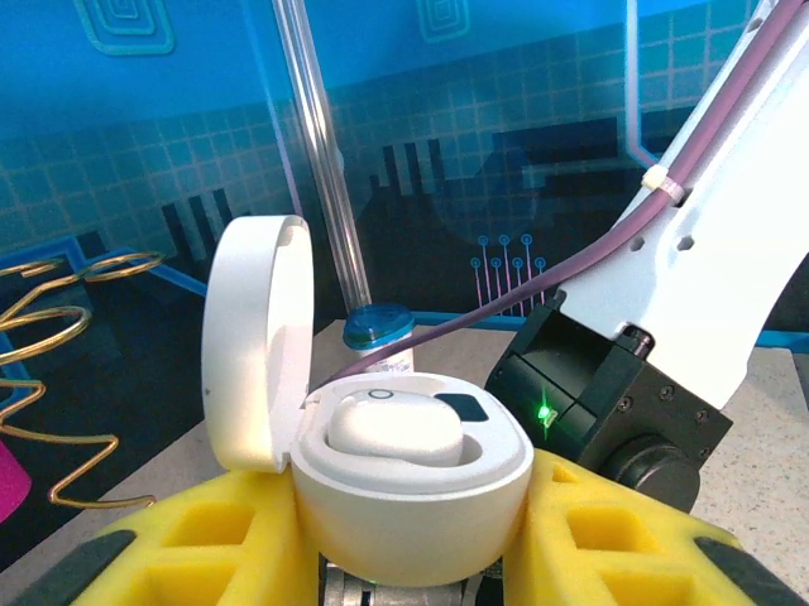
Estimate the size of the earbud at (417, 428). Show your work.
True size: about 2.0 cm
Endpoints: (333, 416), (463, 436)
Size in the image = sqrt((463 - 333)^2 + (436 - 416)^2) = 132 px
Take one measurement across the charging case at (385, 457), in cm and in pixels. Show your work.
True size: about 5.4 cm
Endpoints: (207, 292), (495, 559)
Size in the image = sqrt((495 - 207)^2 + (559 - 292)^2) = 393 px
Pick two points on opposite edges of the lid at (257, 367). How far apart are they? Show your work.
True size: about 3.5 cm
Endpoints: (257, 217), (257, 470)
Size in the image = 470 - 217 = 253 px
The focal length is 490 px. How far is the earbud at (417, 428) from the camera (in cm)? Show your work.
Distance = focal length * true size / size in the image = 490 * 2.0 / 132 = 7.4 cm
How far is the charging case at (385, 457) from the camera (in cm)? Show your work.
Distance = focal length * true size / size in the image = 490 * 5.4 / 393 = 6.7 cm
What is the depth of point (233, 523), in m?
0.069
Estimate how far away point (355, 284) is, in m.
0.954
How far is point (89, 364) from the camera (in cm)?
56.9
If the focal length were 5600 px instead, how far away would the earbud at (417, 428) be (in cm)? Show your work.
Distance = focal length * true size / size in the image = 5600 * 2.0 / 132 = 84.8 cm
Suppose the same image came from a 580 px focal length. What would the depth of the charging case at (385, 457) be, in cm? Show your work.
Distance = focal length * true size / size in the image = 580 * 5.4 / 393 = 8.0 cm
